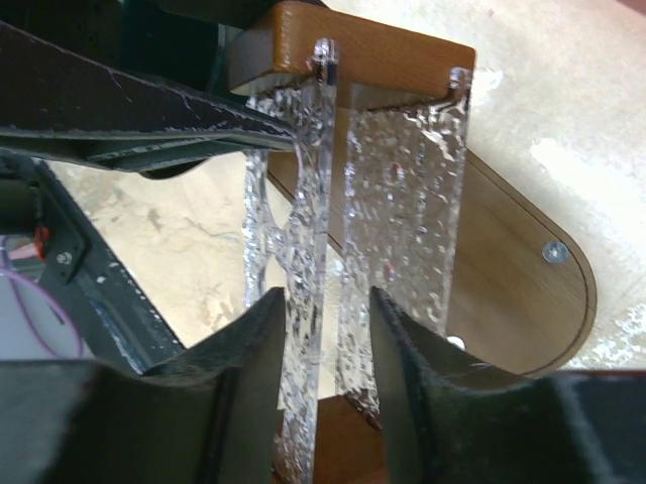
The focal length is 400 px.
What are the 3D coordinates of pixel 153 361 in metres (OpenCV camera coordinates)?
(-0.178, 0.114, 0.396)

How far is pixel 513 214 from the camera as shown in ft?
0.697

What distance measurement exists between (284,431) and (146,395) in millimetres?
117

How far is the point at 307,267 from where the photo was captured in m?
0.127

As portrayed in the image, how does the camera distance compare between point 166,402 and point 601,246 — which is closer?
point 166,402

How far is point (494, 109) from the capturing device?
0.237m

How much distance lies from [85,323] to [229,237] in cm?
23.0

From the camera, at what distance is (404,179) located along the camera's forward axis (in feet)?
0.530

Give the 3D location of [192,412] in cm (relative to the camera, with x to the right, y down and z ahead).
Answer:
(-1.7, 2.1, 4.9)

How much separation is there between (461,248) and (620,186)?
3.53 inches

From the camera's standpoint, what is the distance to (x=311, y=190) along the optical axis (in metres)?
0.122

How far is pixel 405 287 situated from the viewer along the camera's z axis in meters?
0.166

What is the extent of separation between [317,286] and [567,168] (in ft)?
0.587

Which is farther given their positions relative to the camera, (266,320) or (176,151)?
(176,151)

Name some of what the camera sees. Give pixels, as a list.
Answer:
- clear textured panel (308, 252)

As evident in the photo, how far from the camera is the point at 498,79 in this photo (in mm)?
234

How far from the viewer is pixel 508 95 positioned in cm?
23.2

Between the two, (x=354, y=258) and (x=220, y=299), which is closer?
(x=354, y=258)
